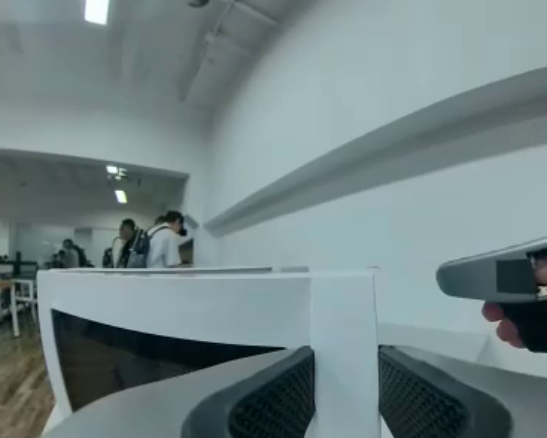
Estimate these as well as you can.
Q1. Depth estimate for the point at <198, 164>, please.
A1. approximately 2.93 metres

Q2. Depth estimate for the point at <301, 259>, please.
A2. approximately 1.28 metres

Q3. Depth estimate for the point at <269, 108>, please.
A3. approximately 1.53 metres

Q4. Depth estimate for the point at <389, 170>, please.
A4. approximately 0.82 metres

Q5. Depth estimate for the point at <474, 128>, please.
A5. approximately 0.53 metres

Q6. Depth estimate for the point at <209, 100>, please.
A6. approximately 2.89 metres

